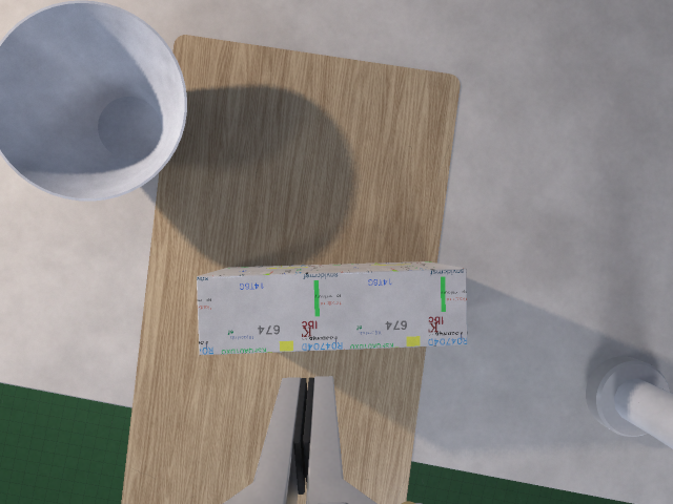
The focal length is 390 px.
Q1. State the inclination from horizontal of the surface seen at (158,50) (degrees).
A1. 59°

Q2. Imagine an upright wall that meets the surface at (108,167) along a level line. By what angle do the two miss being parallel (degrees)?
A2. 34°

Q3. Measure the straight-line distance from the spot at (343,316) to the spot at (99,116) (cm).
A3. 35.2 cm

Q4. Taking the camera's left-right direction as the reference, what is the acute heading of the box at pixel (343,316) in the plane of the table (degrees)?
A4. 1°

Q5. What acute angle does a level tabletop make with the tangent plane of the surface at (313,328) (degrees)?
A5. 0°

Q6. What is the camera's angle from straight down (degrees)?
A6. 3°

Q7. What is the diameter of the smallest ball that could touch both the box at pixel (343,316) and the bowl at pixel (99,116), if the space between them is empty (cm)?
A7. 9.9 cm

